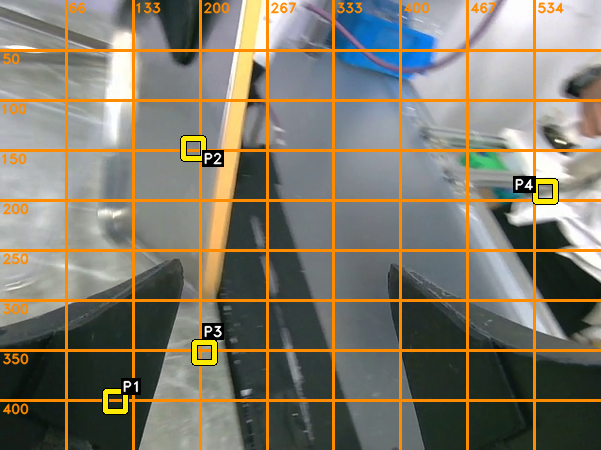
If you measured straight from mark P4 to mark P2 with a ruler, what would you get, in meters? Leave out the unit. 0.967
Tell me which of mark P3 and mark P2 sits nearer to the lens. mark P2
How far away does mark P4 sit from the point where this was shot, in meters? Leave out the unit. 0.903
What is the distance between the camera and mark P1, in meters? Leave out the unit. 0.097
